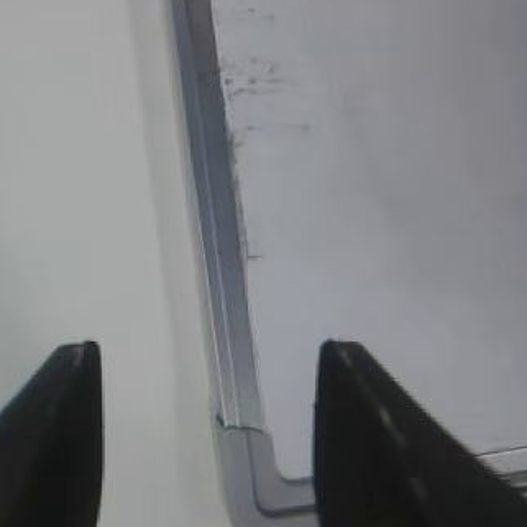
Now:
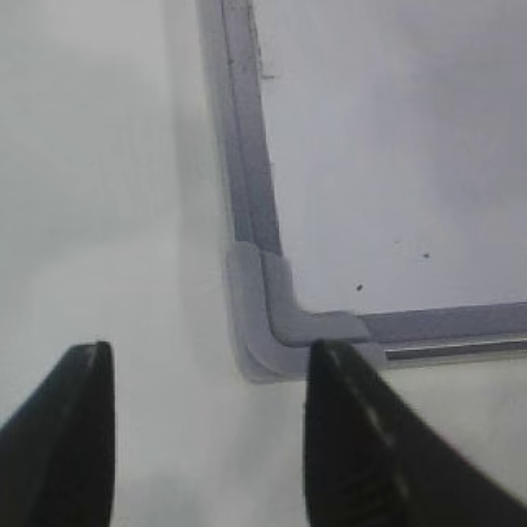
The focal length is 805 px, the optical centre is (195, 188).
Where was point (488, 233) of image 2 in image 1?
[441, 396]
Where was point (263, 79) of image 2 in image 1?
[249, 260]
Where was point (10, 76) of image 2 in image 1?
[8, 257]
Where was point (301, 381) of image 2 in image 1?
[279, 525]
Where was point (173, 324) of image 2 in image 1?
[172, 484]
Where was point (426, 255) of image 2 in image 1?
hidden
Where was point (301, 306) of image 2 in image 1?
[281, 473]
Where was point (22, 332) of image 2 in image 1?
hidden
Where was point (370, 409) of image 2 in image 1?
on the gripper
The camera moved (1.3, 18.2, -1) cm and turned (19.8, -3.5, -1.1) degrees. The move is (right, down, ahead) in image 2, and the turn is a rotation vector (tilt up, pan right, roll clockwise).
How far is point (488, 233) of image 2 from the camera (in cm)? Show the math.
In image 1: (441, 396)
Lens distortion: small
Without the rotation = (441, 396) rotated by (-19.8, 3.5, 1.1) degrees = (537, 753)
Parallax in y = 753 - 233 = 520 px
Pixels from centre = 753 - 188 = 565 px
Depth = (focal length * move down - pixels from centre * move ahead) / parallax = (805 * 18.2 - 565 * (-1)) / 520 = (14651 - (-565)) / 520 = 15216 / 520 = 29.3 cm
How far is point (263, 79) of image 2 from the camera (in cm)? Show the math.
In image 1: (249, 260)
Lens distortion: small
Without the rotation = (249, 260) rotated by (-19.8, 3.5, 1.1) degrees = (303, 565)
Parallax in y = 565 - 79 = 486 px
Pixels from centre = 565 - 188 = 377 px
Depth = (focal length * move down - pixels from centre * move ahead) / parallax = (805 * 18.2 - 377 * (-1)) / 486 = (14651 - (-377)) / 486 = 15028 / 486 = 30.9 cm
